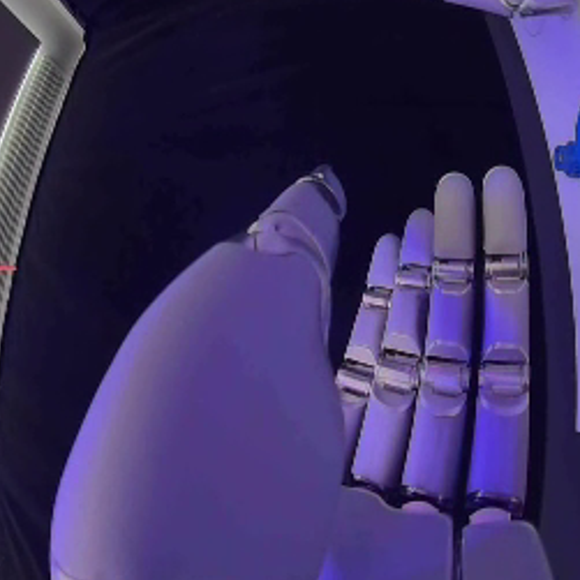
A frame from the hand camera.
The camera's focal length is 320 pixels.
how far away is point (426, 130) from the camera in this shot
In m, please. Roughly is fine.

Around 0.64m.

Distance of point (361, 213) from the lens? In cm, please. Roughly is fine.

I'd estimate 65cm.

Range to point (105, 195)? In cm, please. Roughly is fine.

Approximately 93cm.

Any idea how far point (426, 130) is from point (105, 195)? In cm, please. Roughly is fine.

It comes to 96cm.

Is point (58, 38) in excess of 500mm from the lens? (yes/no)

yes

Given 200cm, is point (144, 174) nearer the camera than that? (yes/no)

yes

